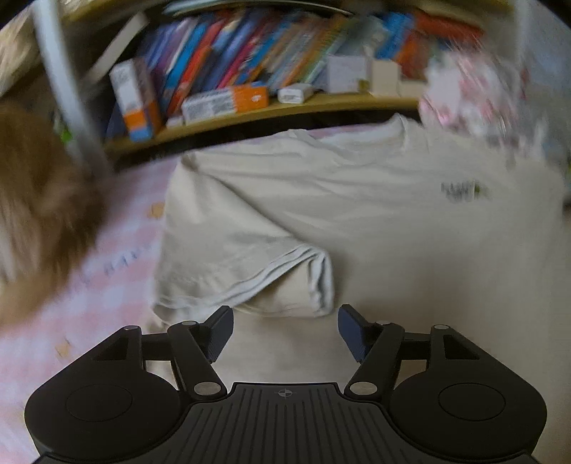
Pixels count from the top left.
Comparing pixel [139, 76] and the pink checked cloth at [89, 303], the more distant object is pixel [139, 76].
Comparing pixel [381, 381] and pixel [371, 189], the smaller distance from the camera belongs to pixel [381, 381].
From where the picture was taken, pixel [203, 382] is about sixty-two millimetres away.
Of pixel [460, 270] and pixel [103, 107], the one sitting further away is pixel [103, 107].
